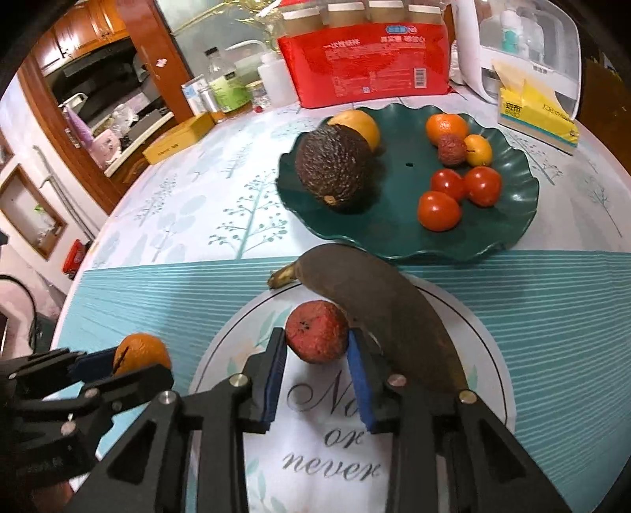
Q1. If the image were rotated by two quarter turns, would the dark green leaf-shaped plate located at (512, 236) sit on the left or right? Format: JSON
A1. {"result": "left"}

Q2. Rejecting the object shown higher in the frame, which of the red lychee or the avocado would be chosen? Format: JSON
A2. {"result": "the red lychee"}

